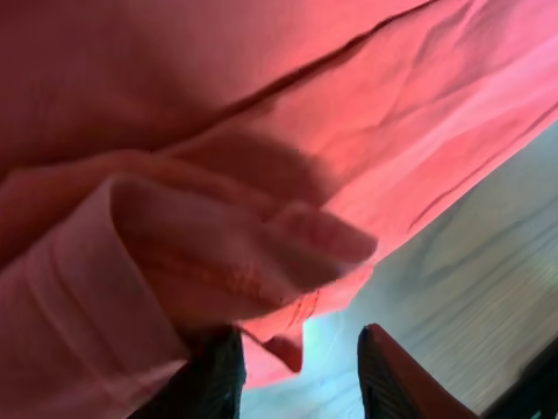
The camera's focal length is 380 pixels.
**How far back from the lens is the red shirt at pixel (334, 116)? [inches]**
4.6

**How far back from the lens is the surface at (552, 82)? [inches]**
6.4

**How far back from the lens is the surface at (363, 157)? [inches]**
5.1

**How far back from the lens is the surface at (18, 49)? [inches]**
3.7

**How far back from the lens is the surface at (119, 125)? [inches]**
4.1

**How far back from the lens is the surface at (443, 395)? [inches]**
2.4

